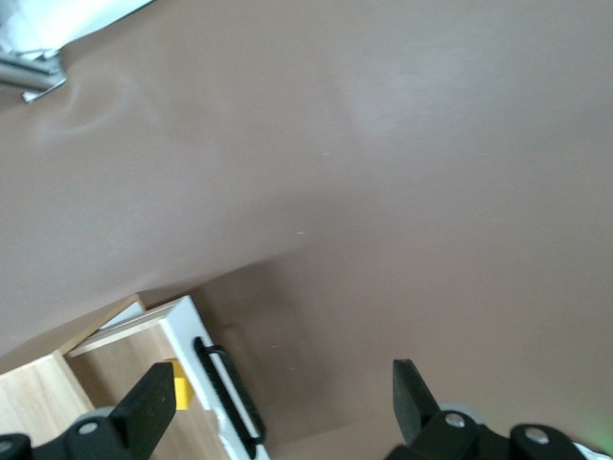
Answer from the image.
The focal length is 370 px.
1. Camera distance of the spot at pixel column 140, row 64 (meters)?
0.592 meters
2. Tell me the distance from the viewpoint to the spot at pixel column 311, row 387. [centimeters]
69.3 centimeters
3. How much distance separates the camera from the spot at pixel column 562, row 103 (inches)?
21.4 inches
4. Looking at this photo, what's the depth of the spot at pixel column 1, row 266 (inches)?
27.6 inches
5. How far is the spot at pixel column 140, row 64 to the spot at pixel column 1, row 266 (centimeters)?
47.5 centimeters
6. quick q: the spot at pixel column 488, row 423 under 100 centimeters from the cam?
yes
